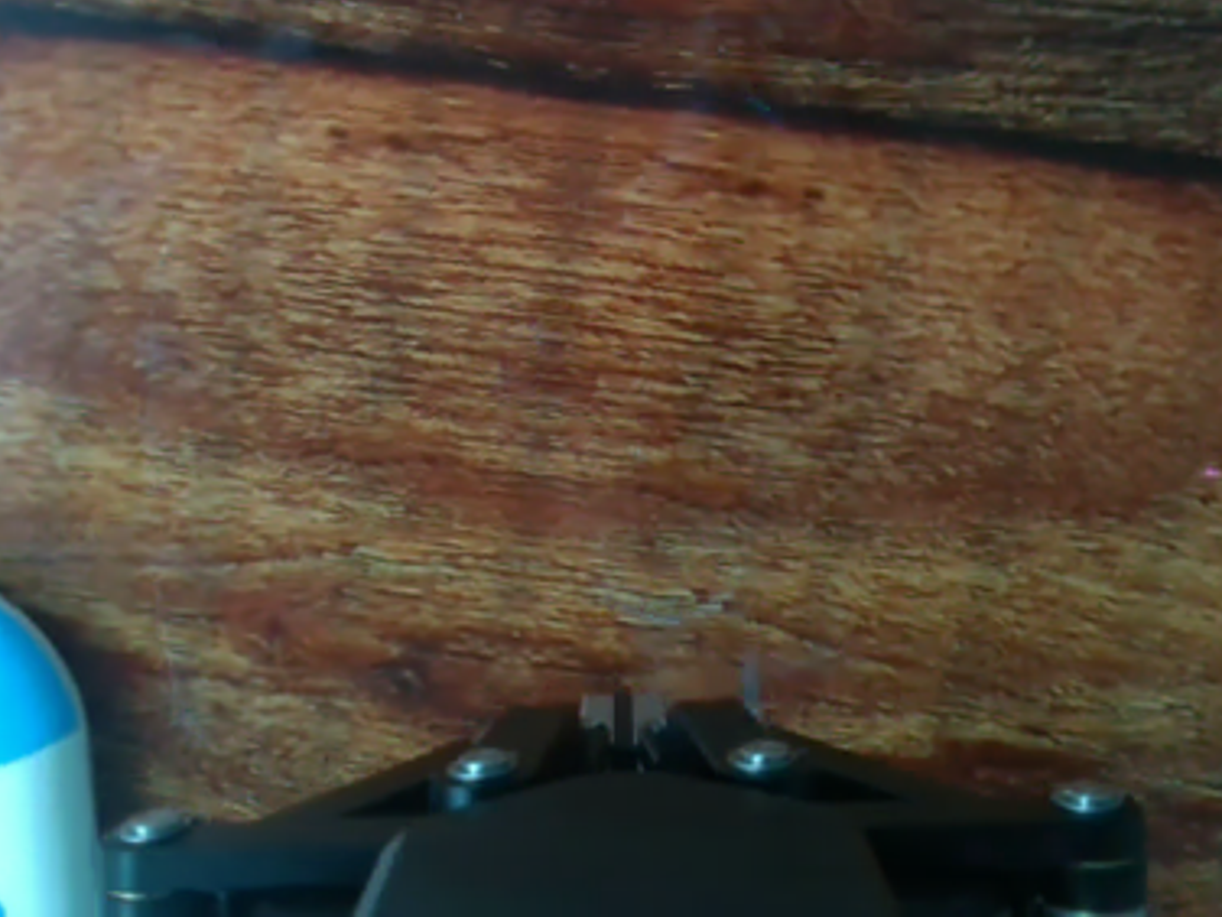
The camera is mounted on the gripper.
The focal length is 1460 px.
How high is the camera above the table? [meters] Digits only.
0.363
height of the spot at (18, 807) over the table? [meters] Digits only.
0.027
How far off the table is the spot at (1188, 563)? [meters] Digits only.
0.000
